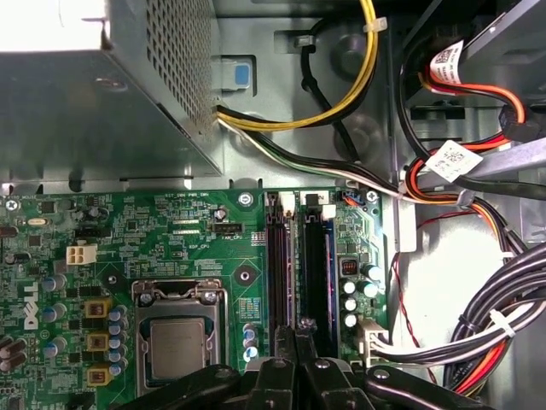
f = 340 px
In the real scene, point <422, 93> and point <111, 320> are separated by 212 mm, point to point.
The direct distance between the bare processor socket located at <175, 346> and point <43, 324> works out to 78 mm.
Point <386, 254> has a depth from the camera of 204 mm.
Of point <424, 392> and point <61, 220>, the lower depth value goes to point <424, 392>.
Point <514, 325> sits 139 mm from the camera.
The camera sees the bare processor socket located at <175, 346> at a depth of 185 mm.
The photo places point <43, 324> at a depth of 190 mm.
The z-distance from the camera to point <422, 93> is 182 mm.
